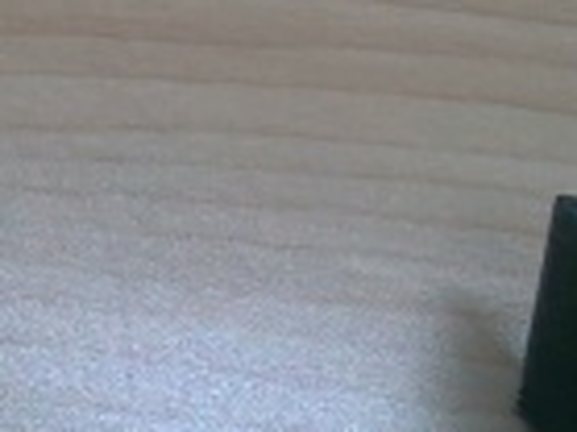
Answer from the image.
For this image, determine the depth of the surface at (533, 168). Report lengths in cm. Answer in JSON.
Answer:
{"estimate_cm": 12.7}
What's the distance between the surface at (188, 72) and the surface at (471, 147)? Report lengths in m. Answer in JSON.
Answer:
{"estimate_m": 0.038}
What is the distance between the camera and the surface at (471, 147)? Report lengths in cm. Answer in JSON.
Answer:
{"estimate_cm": 12.6}
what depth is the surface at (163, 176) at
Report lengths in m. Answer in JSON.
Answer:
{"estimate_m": 0.115}
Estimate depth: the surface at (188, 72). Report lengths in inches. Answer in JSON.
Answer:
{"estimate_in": 4.8}
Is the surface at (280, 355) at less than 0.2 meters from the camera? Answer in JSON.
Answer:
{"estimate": true}
